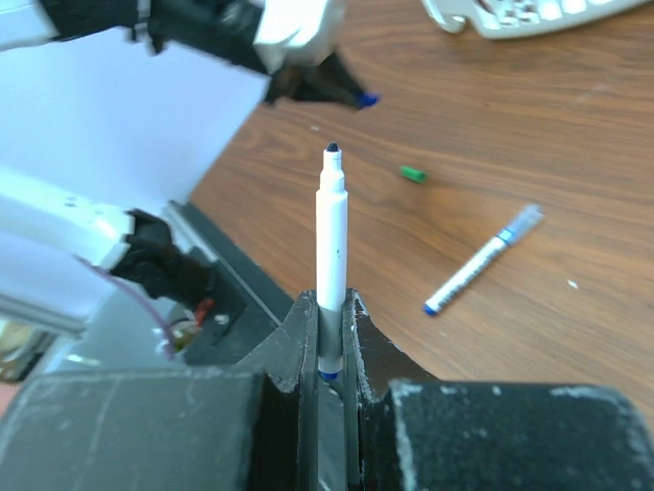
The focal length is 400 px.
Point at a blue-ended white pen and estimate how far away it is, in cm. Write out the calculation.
Position in the image: (529, 217)
Edge pixels: (426, 312), (540, 207)
Apparent span = √((540 − 426)² + (312 − 207)²) = 155 px
Actual span ≈ 13.5 cm
Depth = focal length × actual span ÷ apparent span = 400 × 13.5 ÷ 155 = 34.8 cm
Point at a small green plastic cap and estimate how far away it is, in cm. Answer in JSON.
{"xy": [410, 173], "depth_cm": 45.3}
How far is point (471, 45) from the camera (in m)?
0.501
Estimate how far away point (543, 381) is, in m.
0.295
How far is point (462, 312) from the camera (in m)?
0.355
